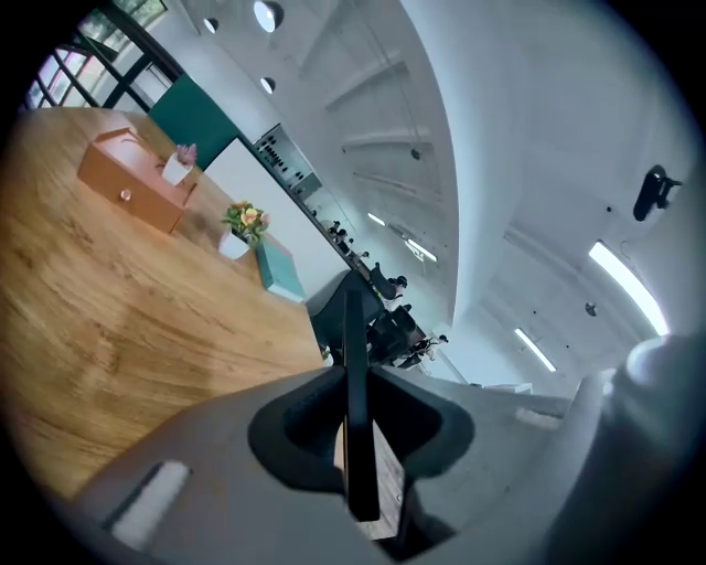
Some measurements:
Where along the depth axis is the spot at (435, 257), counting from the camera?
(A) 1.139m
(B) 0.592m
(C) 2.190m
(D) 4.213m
D
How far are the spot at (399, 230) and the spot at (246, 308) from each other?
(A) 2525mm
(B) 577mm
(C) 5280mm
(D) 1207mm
C
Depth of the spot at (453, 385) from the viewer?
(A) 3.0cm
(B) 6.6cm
B
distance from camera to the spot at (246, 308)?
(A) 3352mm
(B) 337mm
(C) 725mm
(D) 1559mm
B
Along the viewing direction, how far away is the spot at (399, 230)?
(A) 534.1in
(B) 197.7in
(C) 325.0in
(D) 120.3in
B
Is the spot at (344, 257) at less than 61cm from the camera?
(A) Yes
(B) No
B
